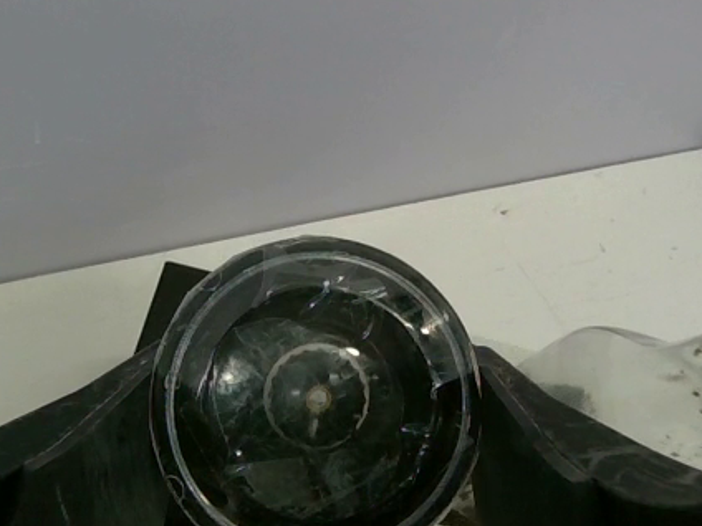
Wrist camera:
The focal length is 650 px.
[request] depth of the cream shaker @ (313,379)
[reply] 118 millimetres
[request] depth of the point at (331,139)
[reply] 387 millimetres
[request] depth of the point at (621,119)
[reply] 480 millimetres
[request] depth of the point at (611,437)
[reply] 91 millimetres
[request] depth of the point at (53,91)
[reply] 289 millimetres
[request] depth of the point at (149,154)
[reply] 346 millimetres
